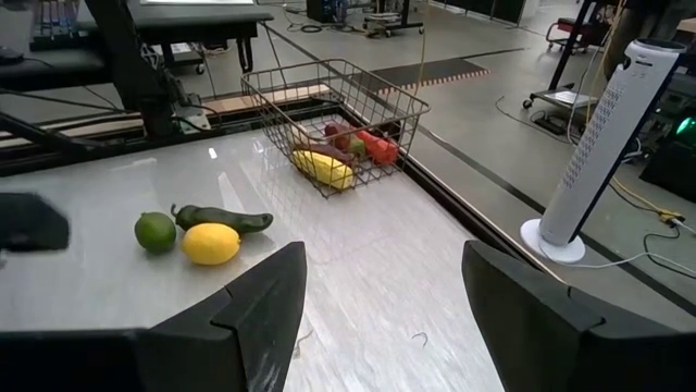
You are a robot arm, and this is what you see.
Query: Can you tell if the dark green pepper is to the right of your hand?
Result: Nope.
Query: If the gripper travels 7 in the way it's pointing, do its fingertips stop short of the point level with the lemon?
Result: Yep.
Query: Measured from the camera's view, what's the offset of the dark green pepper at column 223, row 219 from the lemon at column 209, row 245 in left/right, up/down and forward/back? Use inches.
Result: 0.0 in right, 1.1 in up, 1.7 in forward.
